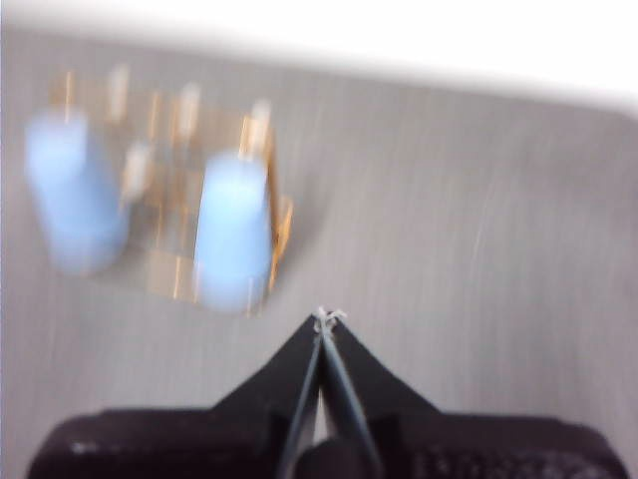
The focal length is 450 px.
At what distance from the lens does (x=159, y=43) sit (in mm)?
799

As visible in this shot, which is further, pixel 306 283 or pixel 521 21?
pixel 521 21

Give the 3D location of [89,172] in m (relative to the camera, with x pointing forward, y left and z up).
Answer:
(0.426, 0.224, 0.062)

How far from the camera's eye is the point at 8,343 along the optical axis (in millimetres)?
456

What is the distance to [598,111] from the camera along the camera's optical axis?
0.766m

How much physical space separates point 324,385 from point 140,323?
1.368 feet

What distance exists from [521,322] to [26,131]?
716 millimetres

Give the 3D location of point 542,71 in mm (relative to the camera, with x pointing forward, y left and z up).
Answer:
(776, -371, 286)

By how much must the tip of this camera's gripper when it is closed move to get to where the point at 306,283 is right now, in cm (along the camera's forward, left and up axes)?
(38.9, 2.4, -2.8)

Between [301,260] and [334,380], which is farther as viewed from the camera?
[301,260]

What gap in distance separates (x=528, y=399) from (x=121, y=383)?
1.320 feet

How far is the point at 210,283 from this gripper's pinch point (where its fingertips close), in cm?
34.5

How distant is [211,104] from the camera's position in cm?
71.7

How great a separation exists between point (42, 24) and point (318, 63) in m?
0.505

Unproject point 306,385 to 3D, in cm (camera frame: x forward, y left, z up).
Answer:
(9.3, 0.4, -3.1)

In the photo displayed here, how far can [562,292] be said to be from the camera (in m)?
0.533

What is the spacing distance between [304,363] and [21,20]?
3.269 ft

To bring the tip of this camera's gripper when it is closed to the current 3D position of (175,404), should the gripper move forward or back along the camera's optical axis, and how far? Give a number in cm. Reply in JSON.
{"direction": "forward", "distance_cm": 29.7}

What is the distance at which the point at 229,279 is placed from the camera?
44.7 centimetres

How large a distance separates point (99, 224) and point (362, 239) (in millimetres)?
297

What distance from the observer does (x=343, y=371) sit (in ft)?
0.310

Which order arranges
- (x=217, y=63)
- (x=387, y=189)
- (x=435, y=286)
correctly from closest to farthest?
(x=435, y=286) → (x=387, y=189) → (x=217, y=63)

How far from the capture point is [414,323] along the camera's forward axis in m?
0.498

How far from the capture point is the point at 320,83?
76.4 cm

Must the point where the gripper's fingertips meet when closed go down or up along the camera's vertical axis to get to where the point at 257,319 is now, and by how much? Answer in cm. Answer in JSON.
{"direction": "down", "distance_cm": 6.4}

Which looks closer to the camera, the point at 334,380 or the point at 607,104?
the point at 334,380

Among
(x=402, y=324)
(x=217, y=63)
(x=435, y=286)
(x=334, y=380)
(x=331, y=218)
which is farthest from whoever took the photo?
(x=217, y=63)
